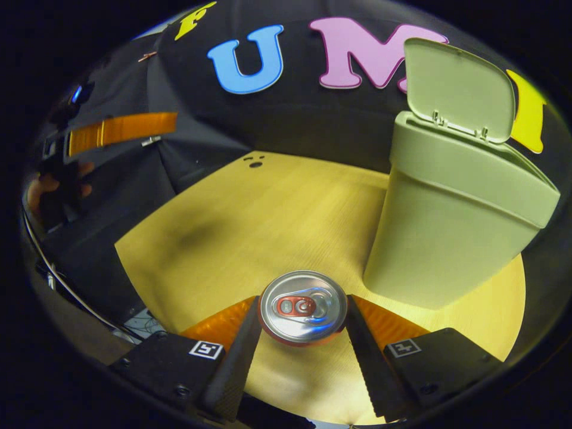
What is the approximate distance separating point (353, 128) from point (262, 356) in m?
0.644

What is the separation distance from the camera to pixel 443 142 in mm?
91

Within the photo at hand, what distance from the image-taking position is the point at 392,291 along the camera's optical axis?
239 mm

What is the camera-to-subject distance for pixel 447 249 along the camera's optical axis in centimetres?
13.9

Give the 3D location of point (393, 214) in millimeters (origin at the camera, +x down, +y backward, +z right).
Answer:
(-1, -168, 106)

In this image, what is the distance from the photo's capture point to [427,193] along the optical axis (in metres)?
0.125

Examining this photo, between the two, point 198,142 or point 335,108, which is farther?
point 198,142

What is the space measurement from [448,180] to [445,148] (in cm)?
2.9

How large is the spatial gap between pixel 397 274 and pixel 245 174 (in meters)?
0.611

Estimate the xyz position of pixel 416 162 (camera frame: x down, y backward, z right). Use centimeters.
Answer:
(-4.7, -11.7, 9.9)

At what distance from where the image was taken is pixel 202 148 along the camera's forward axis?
31.46 inches

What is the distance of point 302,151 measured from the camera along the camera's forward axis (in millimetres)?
700

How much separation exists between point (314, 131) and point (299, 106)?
117 millimetres

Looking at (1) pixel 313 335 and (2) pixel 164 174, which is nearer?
(1) pixel 313 335

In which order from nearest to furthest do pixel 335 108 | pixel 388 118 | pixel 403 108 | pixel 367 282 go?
pixel 367 282 < pixel 403 108 < pixel 388 118 < pixel 335 108

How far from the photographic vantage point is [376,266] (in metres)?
0.234

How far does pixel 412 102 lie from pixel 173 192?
103.9 centimetres

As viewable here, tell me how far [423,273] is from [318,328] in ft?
0.541

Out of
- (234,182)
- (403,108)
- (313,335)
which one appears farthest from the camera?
(234,182)

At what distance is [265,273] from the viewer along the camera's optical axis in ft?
1.113

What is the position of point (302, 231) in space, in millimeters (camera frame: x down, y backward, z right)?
(42, -417, 37)

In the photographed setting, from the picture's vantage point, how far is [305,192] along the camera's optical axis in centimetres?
54.1
